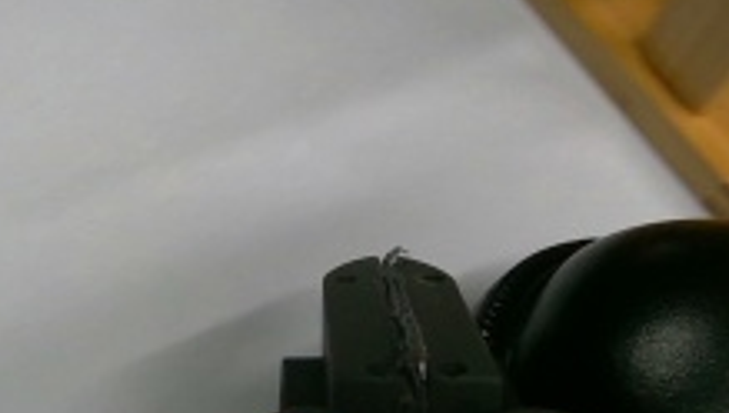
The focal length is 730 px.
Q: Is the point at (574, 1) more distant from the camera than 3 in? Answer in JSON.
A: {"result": true}
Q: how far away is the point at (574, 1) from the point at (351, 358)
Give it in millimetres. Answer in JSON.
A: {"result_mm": 125}
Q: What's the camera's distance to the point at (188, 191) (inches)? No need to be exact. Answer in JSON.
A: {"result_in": 6}
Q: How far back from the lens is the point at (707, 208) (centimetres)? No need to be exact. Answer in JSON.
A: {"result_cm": 16}
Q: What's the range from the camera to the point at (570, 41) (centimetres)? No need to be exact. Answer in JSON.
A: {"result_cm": 18}
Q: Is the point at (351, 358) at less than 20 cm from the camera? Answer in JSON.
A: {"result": true}
